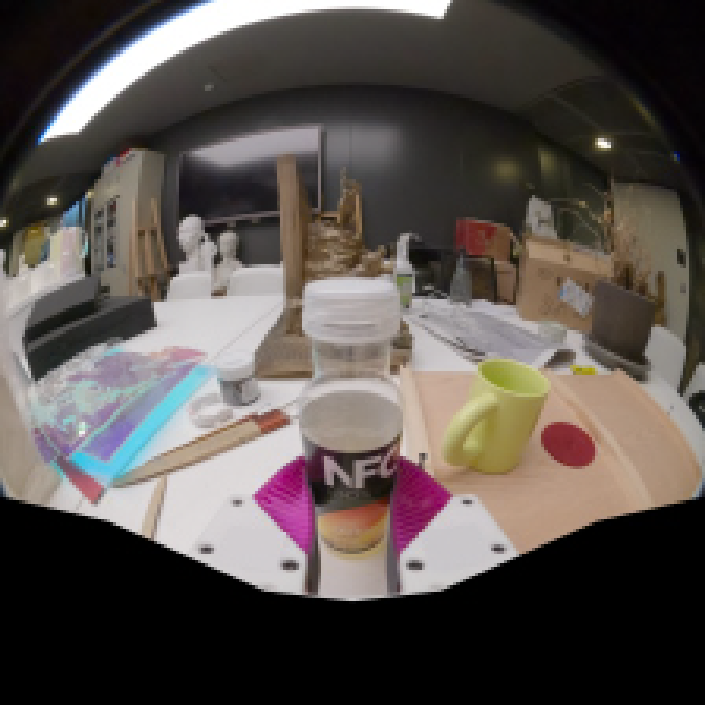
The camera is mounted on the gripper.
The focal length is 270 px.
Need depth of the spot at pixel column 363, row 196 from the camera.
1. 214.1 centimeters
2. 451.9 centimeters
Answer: 1
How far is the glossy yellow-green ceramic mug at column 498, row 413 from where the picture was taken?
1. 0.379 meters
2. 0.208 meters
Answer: 2
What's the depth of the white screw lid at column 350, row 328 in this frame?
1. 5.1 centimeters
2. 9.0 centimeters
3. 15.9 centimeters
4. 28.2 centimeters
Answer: 2
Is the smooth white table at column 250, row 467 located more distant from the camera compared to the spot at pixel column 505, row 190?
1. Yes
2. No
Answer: 2
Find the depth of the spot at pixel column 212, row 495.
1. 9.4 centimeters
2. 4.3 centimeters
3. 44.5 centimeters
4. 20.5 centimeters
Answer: 4
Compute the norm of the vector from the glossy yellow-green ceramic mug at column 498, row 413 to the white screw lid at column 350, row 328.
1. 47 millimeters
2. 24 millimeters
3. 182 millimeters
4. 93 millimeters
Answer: 3
